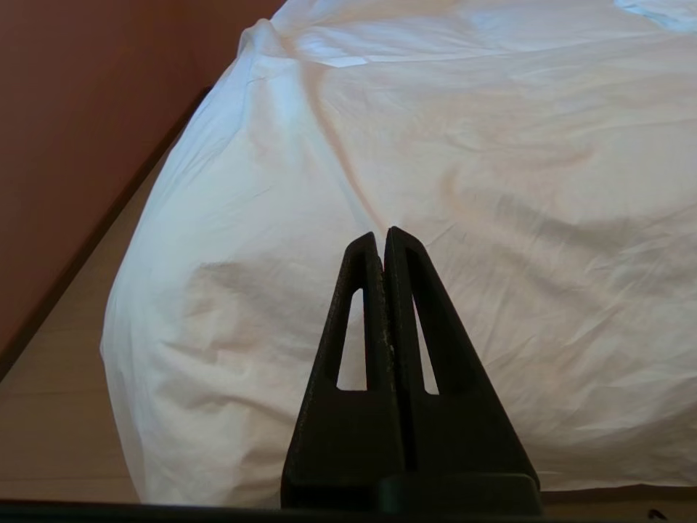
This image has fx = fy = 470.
Prompt: between point (x=632, y=434) and point (x=141, y=258) which is further from camera
Response: point (x=141, y=258)

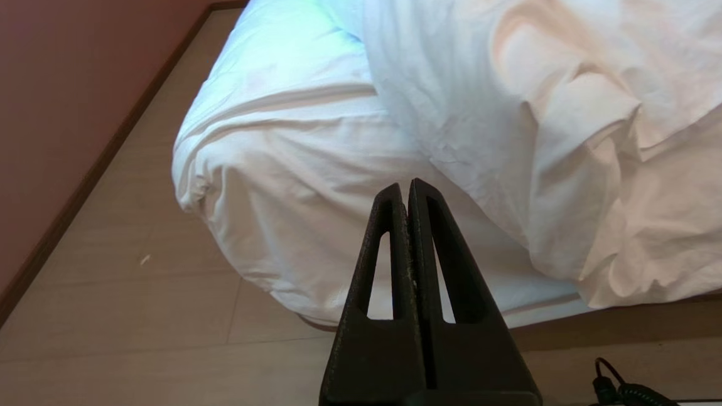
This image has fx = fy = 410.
Prompt: between point (x=346, y=110) and point (x=219, y=349) which is further from camera
Response: point (x=219, y=349)

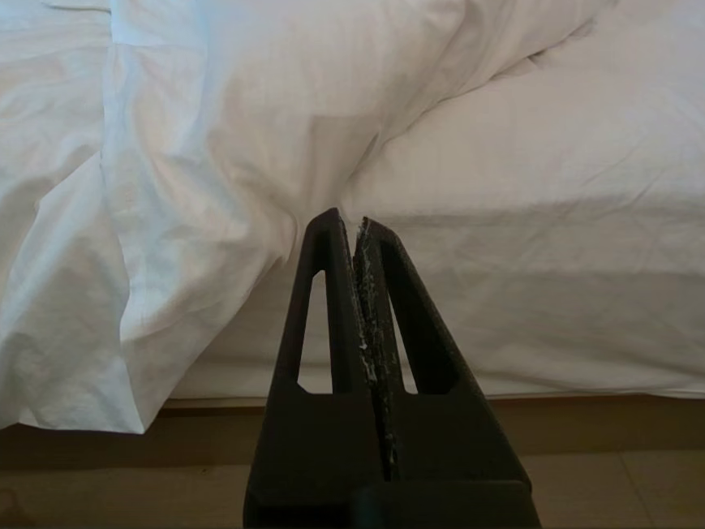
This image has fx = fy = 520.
Prompt: between point (x=591, y=347) and point (x=392, y=81) which is further from camera
Response: point (x=591, y=347)

